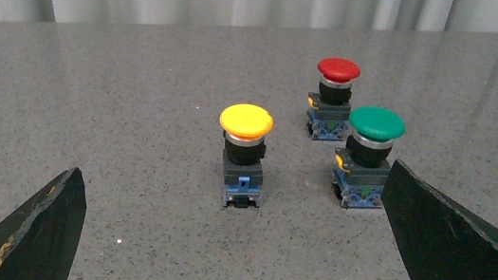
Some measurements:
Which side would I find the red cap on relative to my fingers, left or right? right
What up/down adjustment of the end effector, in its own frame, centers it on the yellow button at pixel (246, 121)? 8.2 cm down
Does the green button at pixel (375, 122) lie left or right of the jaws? right
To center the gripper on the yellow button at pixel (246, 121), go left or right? right
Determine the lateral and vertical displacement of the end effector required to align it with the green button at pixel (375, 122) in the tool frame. 11.8 cm right, 8.2 cm down
